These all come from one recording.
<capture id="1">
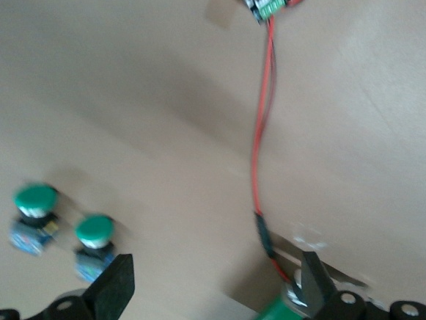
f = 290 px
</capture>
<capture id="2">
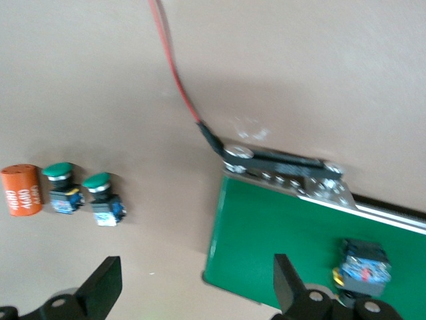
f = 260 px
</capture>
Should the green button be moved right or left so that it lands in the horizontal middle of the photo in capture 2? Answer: right
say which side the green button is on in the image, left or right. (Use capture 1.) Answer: left
